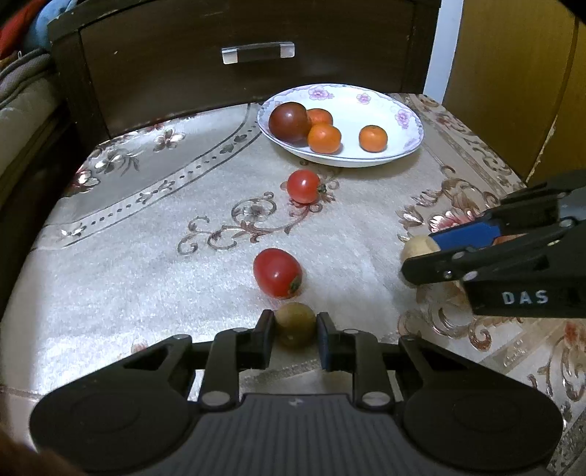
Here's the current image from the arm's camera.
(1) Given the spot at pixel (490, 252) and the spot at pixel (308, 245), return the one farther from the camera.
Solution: The spot at pixel (308, 245).
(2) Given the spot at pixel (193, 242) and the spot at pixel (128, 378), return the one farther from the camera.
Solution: The spot at pixel (193, 242).
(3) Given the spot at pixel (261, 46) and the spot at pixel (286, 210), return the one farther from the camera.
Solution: The spot at pixel (261, 46).
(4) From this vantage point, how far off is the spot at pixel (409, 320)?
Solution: 166 mm.
